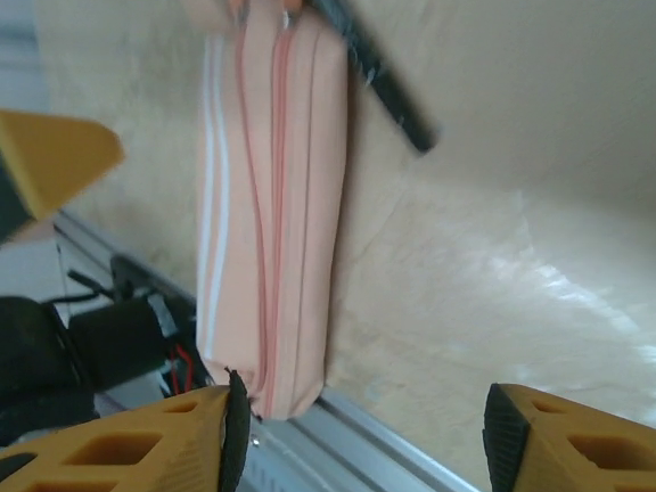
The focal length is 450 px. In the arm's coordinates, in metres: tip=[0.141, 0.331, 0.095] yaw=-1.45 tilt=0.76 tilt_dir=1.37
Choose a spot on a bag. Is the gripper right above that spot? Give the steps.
Bag: at (275, 71)
Where the gripper would land: (533, 297)
Offset right in the picture ≈ -0.096 m
Offset up in the picture ≈ 0.079 m
Picture right, in the arm's axes = (cos(yaw), sin(yaw)) = (cos(-1.45), sin(-1.45)) = (0.121, -0.993)
Picture up, in the arm's axes = (-sin(yaw), cos(yaw)) = (0.993, 0.121)
Move = offset right · picture right + offset up · picture up = -0.096 · (0.121, -0.993) + 0.079 · (0.993, 0.121) = (0.067, 0.105) m
Target = tip + move = (0.141, 0.331) + (0.067, 0.105) = (0.208, 0.436) m
Length of the move = √(0.067² + 0.105²) = 0.125 m
Lined up (within 0.02 m)? 0.125 ≥ 0.02, so no
